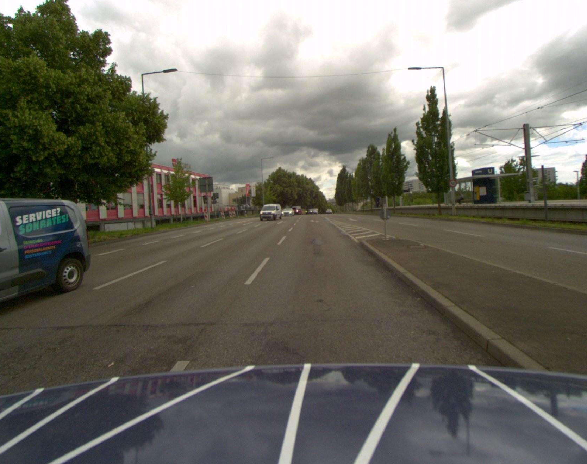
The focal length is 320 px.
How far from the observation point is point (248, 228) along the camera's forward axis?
76.7 ft

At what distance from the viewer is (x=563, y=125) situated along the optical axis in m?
24.1

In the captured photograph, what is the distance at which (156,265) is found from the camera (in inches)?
382

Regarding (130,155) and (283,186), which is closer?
(130,155)

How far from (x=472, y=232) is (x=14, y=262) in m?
15.4

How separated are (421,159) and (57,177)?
23.9 meters

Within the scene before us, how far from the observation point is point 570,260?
25.6ft

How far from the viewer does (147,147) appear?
1818cm

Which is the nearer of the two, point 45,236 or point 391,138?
point 45,236

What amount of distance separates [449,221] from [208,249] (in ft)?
53.1

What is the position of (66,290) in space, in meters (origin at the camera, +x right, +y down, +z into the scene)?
(-4.24, 1.08, 6.38)

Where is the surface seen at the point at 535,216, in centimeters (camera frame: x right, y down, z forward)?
(1746, -113, 2218)

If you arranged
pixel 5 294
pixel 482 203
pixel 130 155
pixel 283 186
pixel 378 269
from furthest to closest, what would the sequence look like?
pixel 283 186 > pixel 482 203 > pixel 130 155 > pixel 378 269 > pixel 5 294

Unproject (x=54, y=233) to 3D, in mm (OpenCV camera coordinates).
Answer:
(-4369, -7, 6130)

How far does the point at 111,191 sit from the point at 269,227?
9824mm

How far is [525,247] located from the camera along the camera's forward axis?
32.6 ft

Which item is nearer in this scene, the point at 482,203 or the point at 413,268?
the point at 413,268

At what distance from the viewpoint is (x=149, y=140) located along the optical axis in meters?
18.4

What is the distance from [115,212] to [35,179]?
25159 mm

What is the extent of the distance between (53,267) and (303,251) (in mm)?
6842

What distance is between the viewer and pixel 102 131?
14758 millimetres

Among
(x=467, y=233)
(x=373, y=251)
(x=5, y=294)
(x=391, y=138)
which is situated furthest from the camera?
(x=391, y=138)

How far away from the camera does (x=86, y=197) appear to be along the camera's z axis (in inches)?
705
